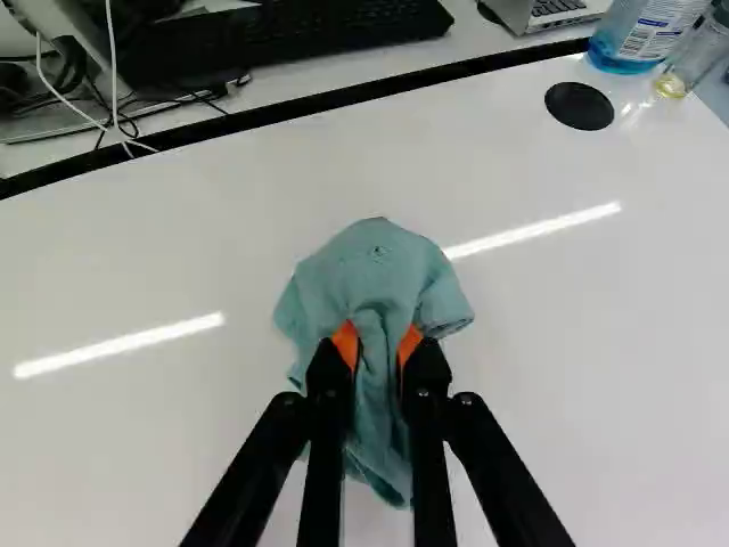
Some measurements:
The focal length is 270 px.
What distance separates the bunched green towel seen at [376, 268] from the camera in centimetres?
14.0
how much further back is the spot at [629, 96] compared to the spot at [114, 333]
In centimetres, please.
10.7
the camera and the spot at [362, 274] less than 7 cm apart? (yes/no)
no
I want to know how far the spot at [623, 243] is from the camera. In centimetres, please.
27.9
